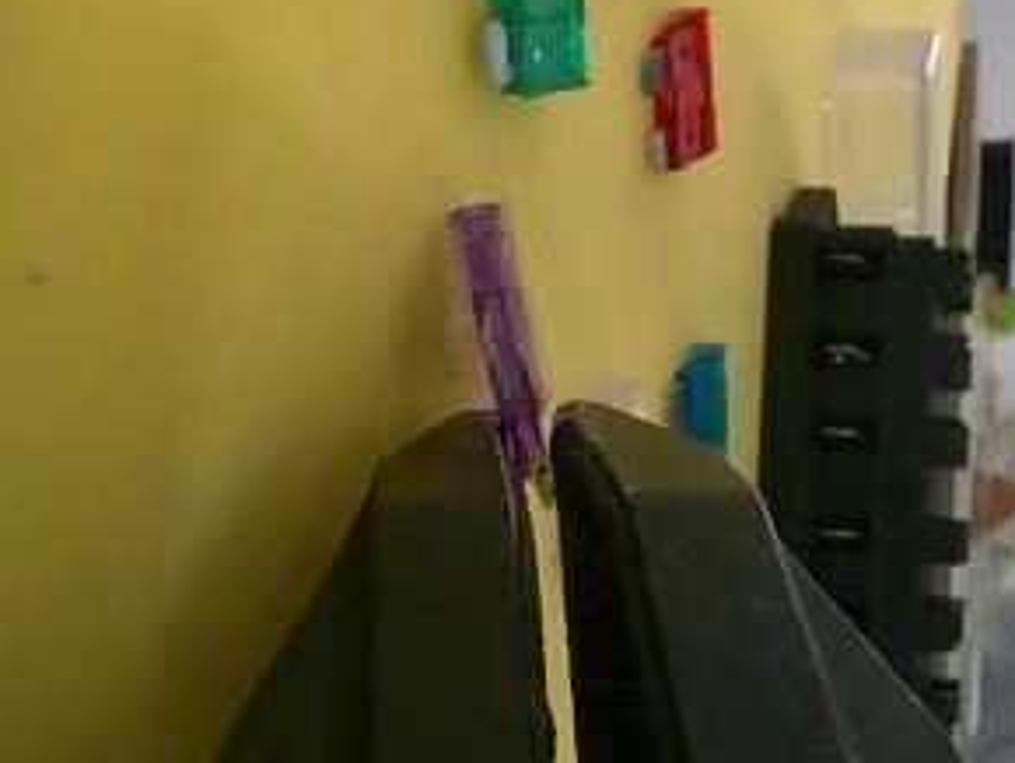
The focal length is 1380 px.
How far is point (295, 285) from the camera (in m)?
0.093
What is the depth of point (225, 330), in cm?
8.6
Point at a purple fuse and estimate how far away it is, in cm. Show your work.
Pixel: (477, 229)
Edges: (473, 208), (536, 474)
Size in pixels = sqrt((536 - 473)^2 + (474 - 208)^2) = 273 px
Physical size ≈ 2.3 cm
Depth = focal length * physical size / size in pixels = 1380 * 2.3 / 273 = 11.6 cm
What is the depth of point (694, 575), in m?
0.072
